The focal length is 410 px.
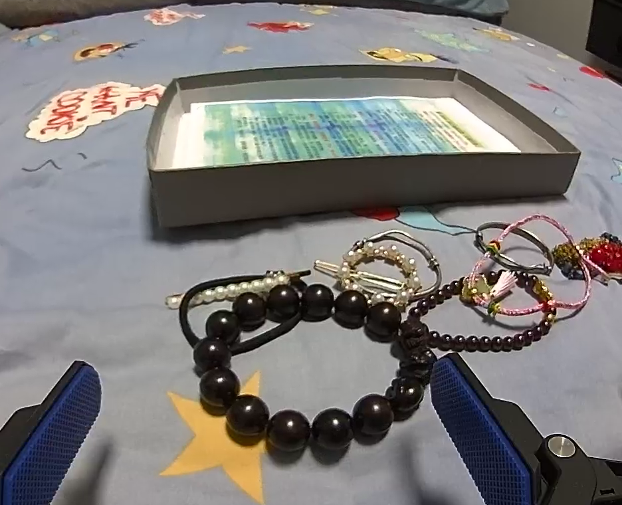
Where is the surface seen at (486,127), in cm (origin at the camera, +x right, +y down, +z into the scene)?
(16.8, -11.6, 34.9)

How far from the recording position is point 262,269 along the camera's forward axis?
197 millimetres

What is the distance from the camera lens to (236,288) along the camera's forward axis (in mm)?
182

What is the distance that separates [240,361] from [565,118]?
18.57 inches

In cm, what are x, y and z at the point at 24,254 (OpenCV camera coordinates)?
(-16.1, 0.1, 19.1)

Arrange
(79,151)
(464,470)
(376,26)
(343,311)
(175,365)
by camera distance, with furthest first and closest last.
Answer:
(376,26) > (79,151) > (343,311) > (175,365) > (464,470)

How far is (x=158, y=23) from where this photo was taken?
0.719 metres

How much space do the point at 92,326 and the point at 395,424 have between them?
0.131m

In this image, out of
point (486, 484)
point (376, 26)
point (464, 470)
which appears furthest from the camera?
point (376, 26)

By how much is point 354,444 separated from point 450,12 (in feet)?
4.249

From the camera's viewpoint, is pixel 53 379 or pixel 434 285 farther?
pixel 434 285

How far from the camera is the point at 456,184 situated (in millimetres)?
237

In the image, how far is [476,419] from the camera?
0.276ft

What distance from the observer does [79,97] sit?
0.377 meters

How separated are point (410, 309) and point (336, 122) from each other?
8.24 inches

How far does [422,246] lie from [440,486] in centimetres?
12.5

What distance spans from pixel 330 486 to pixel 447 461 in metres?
0.041

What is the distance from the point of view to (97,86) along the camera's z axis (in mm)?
407

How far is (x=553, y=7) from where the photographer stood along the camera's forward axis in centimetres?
152.5

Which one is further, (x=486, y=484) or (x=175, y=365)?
(x=175, y=365)

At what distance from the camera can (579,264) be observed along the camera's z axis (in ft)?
0.648

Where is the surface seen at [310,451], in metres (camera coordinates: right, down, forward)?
(0.001, 0.067, 0.128)
